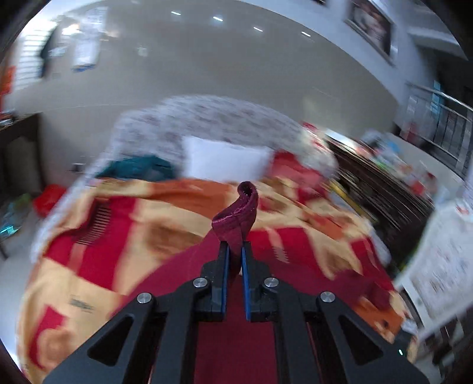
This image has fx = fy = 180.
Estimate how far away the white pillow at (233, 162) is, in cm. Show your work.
Actual size ~ 39.5 cm
Endpoints: (185, 156), (267, 167)
Size in pixels = sqrt((267 - 185)**2 + (167 - 156)**2) = 83 px
Depth = focal length * actual size / size in pixels = 180 * 39.5 / 83 = 85.7 cm
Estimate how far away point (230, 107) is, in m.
0.83
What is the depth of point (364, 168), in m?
1.02
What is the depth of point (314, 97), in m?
1.10
